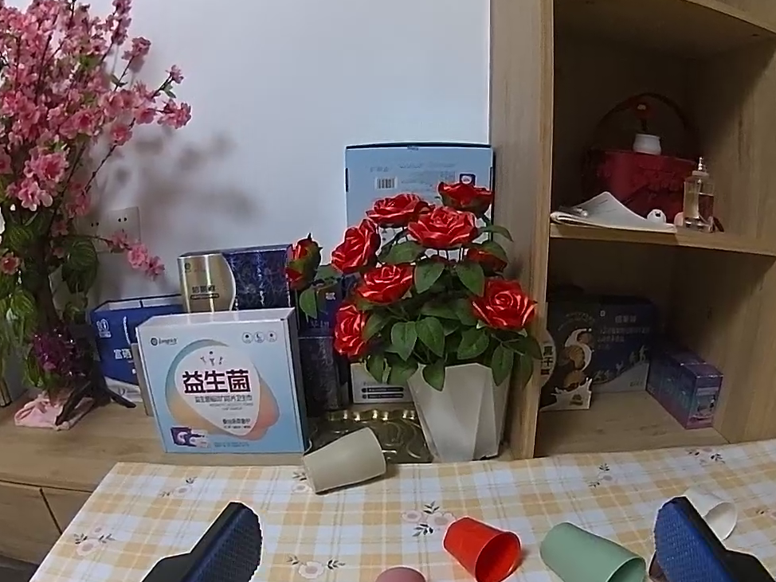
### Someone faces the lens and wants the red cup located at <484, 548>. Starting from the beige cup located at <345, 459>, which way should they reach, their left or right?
left

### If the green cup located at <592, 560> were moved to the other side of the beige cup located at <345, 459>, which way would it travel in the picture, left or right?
left

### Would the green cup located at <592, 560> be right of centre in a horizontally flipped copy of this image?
no

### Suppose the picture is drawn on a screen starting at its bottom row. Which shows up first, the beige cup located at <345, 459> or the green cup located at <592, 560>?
the green cup

